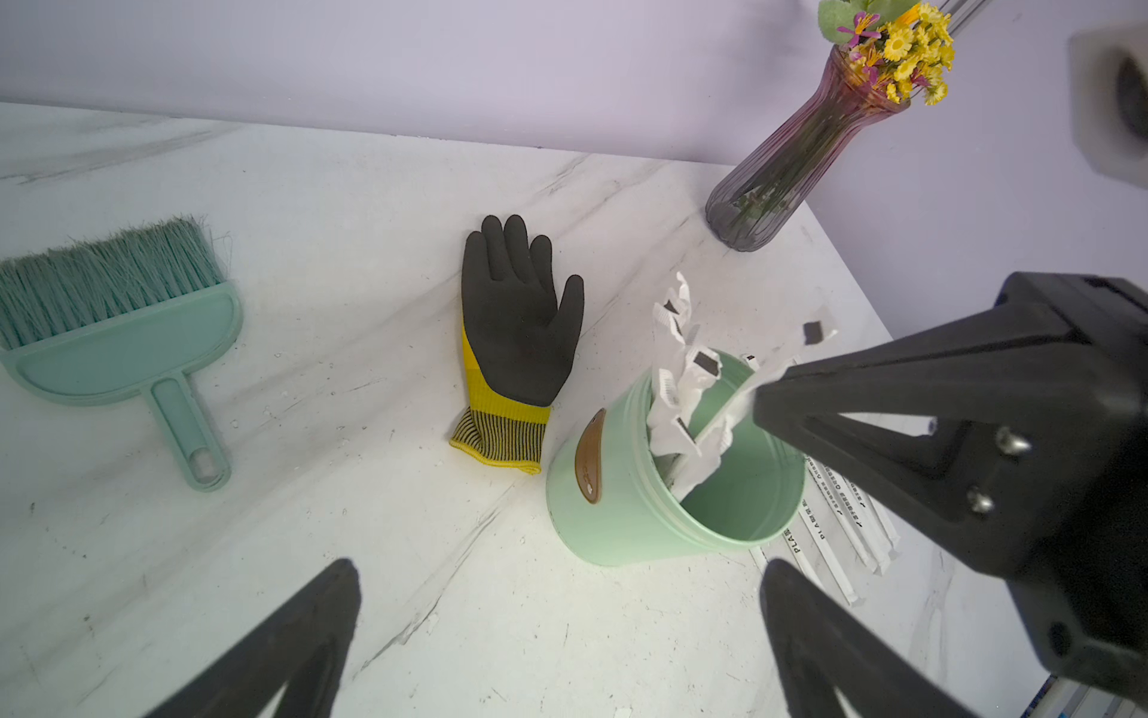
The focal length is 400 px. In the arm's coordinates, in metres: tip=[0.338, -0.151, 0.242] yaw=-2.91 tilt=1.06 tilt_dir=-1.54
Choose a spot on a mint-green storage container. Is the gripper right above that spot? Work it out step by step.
Mint-green storage container: at (635, 527)
Going straight down, the gripper lands at: (454, 606)
Offset right in the picture ≈ 0.080 m
Offset up in the picture ≈ 0.034 m
Picture right, in the arm's axes = (cos(yaw), sin(yaw)) = (cos(-2.91), sin(-2.91)) = (-0.973, -0.230)
Picture up, in the arm's axes = (-sin(yaw), cos(yaw)) = (0.230, -0.973)
Move = offset right × picture right + offset up × picture up = 0.080 × (-0.973, -0.230) + 0.034 × (0.230, -0.973) = (-0.070, -0.051) m
New position = tip + move = (0.338, -0.151) + (-0.070, -0.051) = (0.268, -0.202) m
Length of the move = √((-0.070)² + (-0.051)²) = 0.087 m
Lined up (within 0.02 m)? 0.087 ≥ 0.02, so no
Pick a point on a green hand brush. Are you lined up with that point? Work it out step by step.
Green hand brush: at (121, 312)
Going straight down, the gripper lands at: (454, 606)
Offset right in the picture ≈ -0.247 m
Offset up in the picture ≈ 0.160 m
Picture right, in the arm's axes = (cos(yaw), sin(yaw)) = (cos(-2.91), sin(-2.91)) = (-0.973, -0.230)
Picture up, in the arm's axes = (-sin(yaw), cos(yaw)) = (0.230, -0.973)
Move = offset right × picture right + offset up × picture up = -0.247 × (-0.973, -0.230) + 0.160 × (0.230, -0.973) = (0.277, -0.099) m
New position = tip + move = (0.338, -0.151) + (0.277, -0.099) = (0.615, -0.250) m
Length of the move = √(0.277² + (-0.099)²) = 0.294 m
Lined up (within 0.02 m)? 0.294 ≥ 0.02, so no
